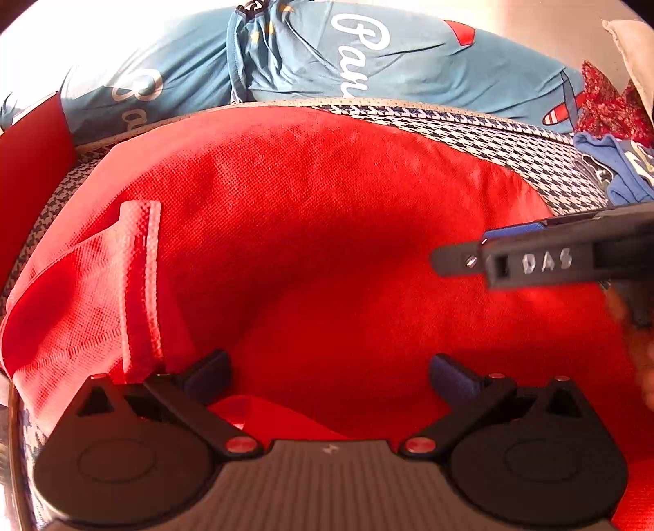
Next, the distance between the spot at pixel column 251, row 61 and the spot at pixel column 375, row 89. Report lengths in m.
I'd say 0.178 metres.
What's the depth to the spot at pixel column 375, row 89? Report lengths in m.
0.366 metres.
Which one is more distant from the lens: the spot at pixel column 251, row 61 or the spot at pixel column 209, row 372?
That's the spot at pixel column 251, row 61.
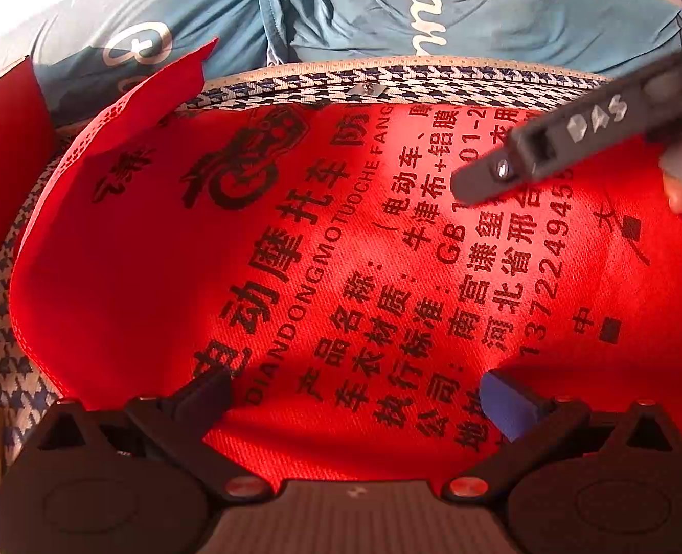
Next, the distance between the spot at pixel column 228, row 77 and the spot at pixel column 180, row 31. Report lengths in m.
I'd say 0.080 metres.
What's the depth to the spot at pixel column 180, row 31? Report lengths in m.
0.306 metres.
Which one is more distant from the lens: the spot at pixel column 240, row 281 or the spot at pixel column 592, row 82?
That's the spot at pixel column 592, row 82.
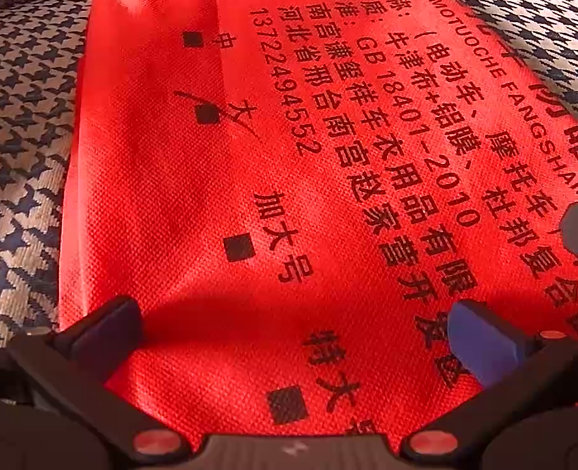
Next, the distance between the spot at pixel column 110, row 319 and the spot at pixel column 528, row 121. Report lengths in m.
I'd say 0.192 metres.
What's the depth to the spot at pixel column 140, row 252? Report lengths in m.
0.167 metres.
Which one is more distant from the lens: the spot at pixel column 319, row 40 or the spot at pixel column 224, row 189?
That's the spot at pixel column 319, row 40.
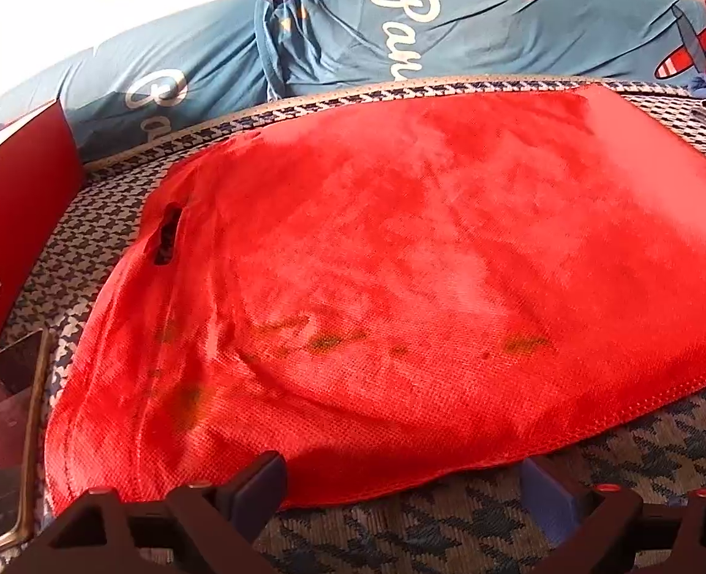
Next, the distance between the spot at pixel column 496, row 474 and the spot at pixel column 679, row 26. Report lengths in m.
I'd say 0.759 metres.
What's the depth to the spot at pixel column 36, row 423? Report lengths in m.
0.209 metres.
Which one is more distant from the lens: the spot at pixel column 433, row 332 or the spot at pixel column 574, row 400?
That's the spot at pixel column 433, row 332.
